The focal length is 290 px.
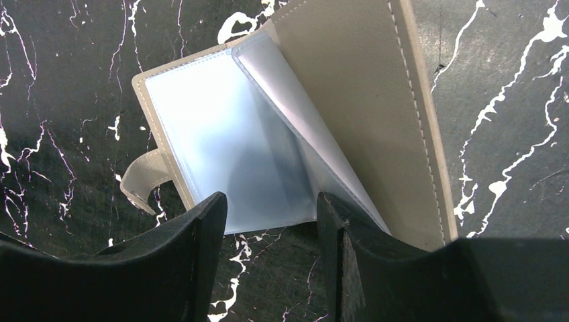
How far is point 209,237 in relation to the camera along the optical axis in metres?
0.112

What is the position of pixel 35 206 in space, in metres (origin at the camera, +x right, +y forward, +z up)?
(-0.193, 0.222, -0.033)

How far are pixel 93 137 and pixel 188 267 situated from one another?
146 millimetres

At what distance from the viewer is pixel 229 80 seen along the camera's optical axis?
143 millimetres

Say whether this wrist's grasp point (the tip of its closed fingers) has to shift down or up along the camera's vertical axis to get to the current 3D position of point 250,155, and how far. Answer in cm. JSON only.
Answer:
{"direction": "up", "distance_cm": 2.2}

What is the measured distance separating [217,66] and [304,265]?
0.410 feet

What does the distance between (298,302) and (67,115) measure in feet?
0.634

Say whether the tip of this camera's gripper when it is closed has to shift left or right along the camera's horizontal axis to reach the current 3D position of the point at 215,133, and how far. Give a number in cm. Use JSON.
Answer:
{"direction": "left", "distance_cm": 2.9}

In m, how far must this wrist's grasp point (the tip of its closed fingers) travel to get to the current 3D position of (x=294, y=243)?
0.043

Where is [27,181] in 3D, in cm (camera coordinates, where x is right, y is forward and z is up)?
(-19.3, 21.5, -1.3)

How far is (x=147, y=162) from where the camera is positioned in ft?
0.561

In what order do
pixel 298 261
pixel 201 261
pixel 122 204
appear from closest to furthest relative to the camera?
pixel 201 261 < pixel 298 261 < pixel 122 204

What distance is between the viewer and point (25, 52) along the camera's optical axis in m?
0.179

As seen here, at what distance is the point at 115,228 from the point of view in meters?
0.208

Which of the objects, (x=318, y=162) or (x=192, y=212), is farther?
(x=318, y=162)

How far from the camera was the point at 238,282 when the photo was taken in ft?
0.643

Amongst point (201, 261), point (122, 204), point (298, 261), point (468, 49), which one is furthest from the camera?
point (122, 204)

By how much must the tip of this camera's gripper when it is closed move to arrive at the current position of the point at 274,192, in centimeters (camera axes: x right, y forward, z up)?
(0.2, 0.9, 0.2)

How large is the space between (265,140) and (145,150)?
0.083m

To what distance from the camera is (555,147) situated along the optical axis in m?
0.127

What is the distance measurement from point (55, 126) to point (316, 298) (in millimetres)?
206

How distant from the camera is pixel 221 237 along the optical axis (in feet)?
0.435

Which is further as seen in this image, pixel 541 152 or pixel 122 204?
pixel 122 204

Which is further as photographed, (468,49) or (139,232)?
(139,232)

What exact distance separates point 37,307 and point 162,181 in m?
0.149

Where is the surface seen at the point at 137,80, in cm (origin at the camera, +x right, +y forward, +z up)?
(-8.3, 16.2, 4.7)

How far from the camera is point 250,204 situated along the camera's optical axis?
0.165 m
